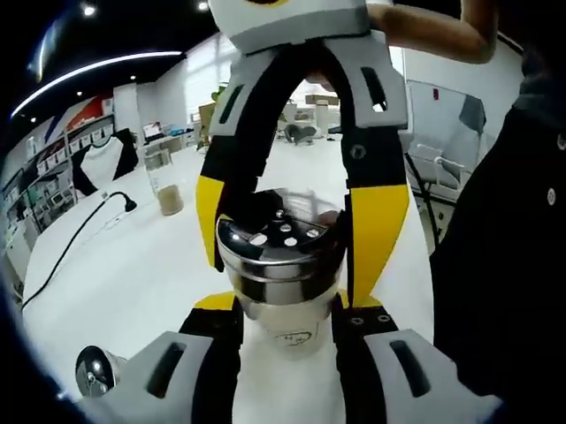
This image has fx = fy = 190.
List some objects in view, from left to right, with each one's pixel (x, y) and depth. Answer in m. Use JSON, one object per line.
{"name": "black cable", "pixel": [130, 205], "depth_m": 0.333}
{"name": "glass jar", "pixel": [160, 169], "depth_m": 0.270}
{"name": "cardboard box", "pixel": [206, 112], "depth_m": 0.863}
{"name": "cardboard box", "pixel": [310, 99], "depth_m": 1.509}

